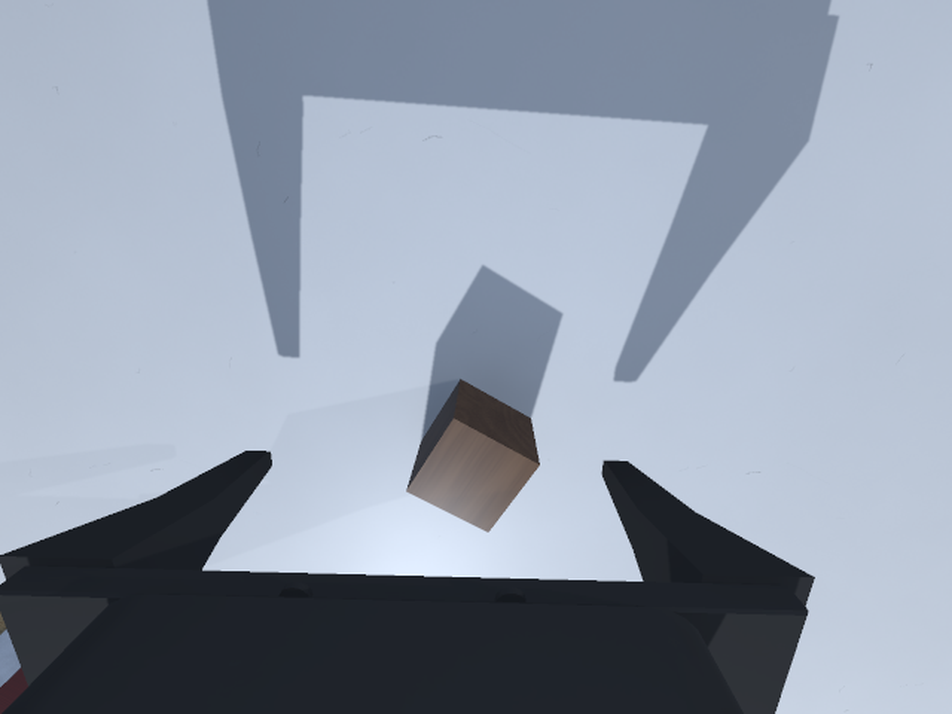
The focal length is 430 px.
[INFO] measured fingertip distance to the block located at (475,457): 16 millimeters
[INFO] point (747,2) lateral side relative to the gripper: right
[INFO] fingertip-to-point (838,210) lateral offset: right 113 millimeters
